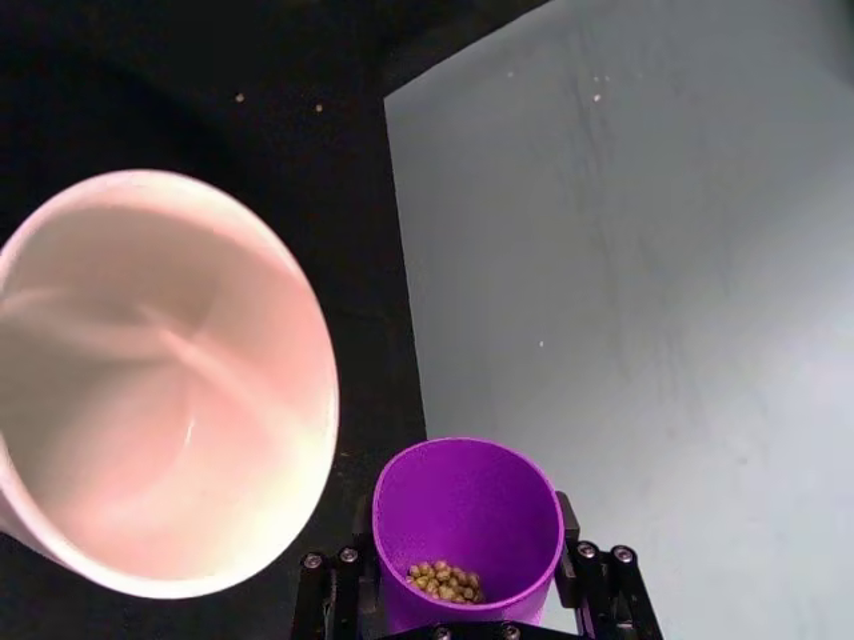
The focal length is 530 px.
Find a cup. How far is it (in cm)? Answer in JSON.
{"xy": [170, 380], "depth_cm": 22.6}
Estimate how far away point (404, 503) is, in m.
0.161
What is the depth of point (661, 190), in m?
0.671
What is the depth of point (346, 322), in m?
0.384
